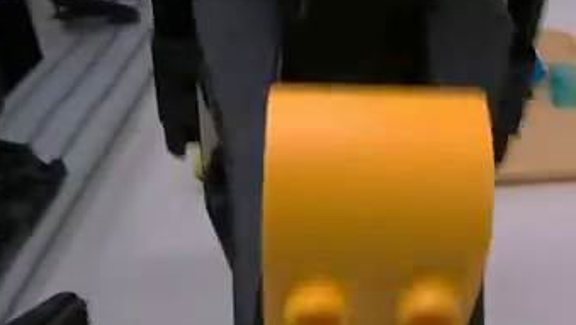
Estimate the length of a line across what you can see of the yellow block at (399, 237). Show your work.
Actual size ≈ 3.2 cm
Endpoints: (264, 235), (488, 239)
Apparent size = √((488 − 264)² + (239 − 235)²) = 224 px
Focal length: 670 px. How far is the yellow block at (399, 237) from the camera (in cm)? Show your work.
Distance from the camera = focal length × actual size / apparent size = 670 × 3.2 / 224 = 9.6 cm
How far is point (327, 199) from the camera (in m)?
0.093
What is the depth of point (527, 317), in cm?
41.4
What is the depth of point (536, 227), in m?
0.485
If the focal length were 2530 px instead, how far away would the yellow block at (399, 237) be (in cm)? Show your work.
Distance from the camera = focal length × actual size / apparent size = 2530 × 3.2 / 224 = 36.1 cm
